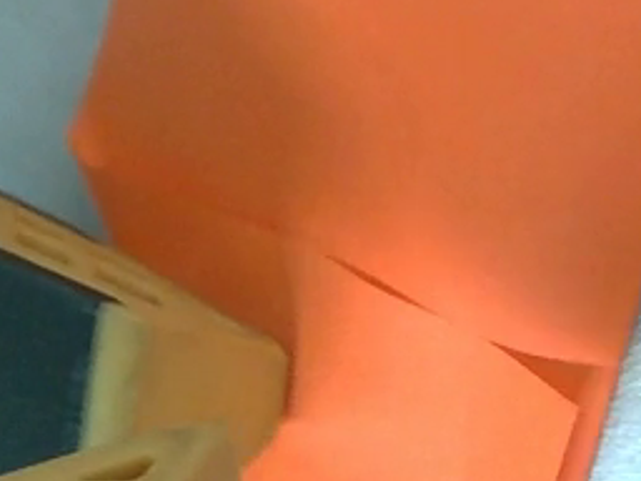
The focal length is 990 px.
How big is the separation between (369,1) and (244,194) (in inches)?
1.44

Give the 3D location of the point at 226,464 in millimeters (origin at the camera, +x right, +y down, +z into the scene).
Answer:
(-8, 20, 96)

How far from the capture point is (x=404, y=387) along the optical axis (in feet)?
0.468

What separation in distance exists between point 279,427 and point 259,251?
2.6cm

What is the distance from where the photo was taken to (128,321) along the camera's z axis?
0.121 m

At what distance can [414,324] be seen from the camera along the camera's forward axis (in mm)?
140

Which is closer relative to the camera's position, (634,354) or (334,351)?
(634,354)

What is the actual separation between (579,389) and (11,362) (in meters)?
0.068

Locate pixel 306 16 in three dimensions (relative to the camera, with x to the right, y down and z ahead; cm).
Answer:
(-0.2, -3.3, 14.5)

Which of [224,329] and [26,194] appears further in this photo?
[26,194]

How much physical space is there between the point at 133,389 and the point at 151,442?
32mm

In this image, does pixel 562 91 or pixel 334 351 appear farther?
pixel 334 351

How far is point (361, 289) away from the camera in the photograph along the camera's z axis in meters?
0.145

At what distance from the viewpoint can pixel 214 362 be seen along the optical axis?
0.135 m

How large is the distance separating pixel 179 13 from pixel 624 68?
74mm

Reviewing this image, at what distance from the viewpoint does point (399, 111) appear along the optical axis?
0.138 metres

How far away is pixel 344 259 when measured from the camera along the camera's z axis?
0.146 m

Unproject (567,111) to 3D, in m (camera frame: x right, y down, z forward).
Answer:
(0.032, -0.016, 0.124)

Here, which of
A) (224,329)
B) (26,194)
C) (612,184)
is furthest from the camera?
(26,194)

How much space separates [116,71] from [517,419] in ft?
0.284

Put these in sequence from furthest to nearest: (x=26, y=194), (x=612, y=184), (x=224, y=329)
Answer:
(x=26, y=194) → (x=224, y=329) → (x=612, y=184)

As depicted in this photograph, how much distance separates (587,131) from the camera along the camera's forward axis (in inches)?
4.83

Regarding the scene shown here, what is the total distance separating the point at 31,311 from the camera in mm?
117
